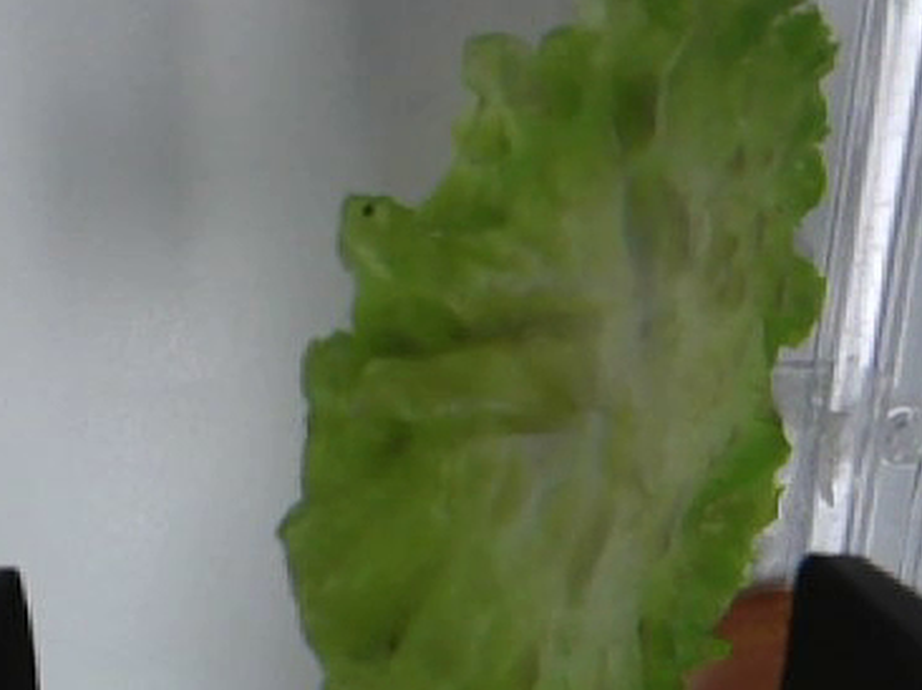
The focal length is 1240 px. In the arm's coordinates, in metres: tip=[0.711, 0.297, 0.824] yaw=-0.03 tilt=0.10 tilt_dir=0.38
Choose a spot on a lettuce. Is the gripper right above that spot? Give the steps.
Lettuce: pixel (578, 406)
Where the gripper would land: (391, 576)
Offset right in the image ≈ 0.024 m
Offset up in the image ≈ 0.013 m
Image right, in the arm's axes = (cos(yaw), sin(yaw)) = (cos(-0.03), sin(-0.03)) = (1.000, -0.030)
Image up, in the arm's axes = (-sin(yaw), cos(yaw)) = (0.030, 1.000)
Move = offset right * image right + offset up * image up = 0.024 * (1.000, -0.030) + 0.013 * (0.030, 1.000) = (0.024, 0.012) m
Target = tip + move = (0.711, 0.297) + (0.024, 0.012) = (0.735, 0.309) m
Distance to move = sqrt(0.024^2 + 0.012^2) = 0.027 m
Lined up (within 0.02 m)? 0.027 >= 0.02, so no
